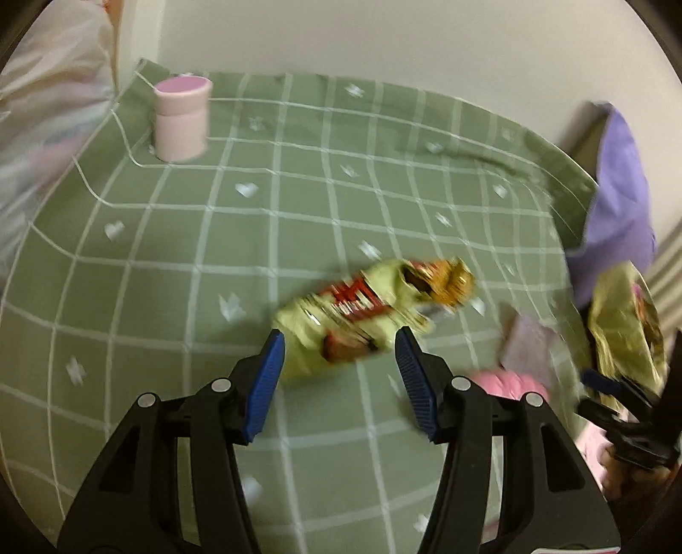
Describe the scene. A gripper with two black and blue fingers reaches over a green cloth with white lines and small white shapes. A shiny yellow packet lies near the fingers, and a pink cylindrical object stands farther back. On the right are a purple item, another yellow packet and part of a second gripper.
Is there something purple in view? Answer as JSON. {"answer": true}
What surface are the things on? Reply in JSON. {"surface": "green cloth with white grid lines"}
How far is the spot at [393, 361] from where the picture was taken? A rough figure will do. Write numbers in words. Fifteen centimetres
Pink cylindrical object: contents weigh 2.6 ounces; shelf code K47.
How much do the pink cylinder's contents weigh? 2.6 ounces
